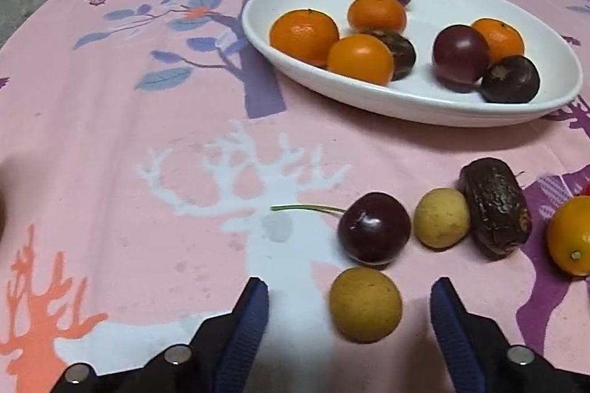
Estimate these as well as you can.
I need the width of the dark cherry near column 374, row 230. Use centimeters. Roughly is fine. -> I'd estimate 3 centimeters.
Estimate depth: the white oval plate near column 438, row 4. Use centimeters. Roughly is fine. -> The camera is 31 centimeters from the white oval plate near column 438, row 4.
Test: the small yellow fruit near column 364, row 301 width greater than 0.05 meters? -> no
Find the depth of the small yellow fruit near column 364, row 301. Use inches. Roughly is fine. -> Roughly 5 inches from the viewpoint.
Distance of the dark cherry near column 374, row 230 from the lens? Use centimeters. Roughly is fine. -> Depth: 13 centimeters.
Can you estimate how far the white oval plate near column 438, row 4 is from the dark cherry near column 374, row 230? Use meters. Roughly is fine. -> approx 0.28 meters
